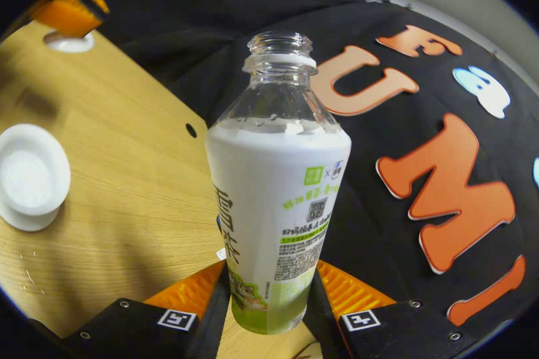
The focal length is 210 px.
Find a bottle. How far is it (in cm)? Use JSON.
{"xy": [277, 140], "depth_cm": 6.2}
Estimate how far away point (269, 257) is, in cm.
7.8
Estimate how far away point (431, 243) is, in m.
0.330
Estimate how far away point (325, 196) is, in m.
0.073
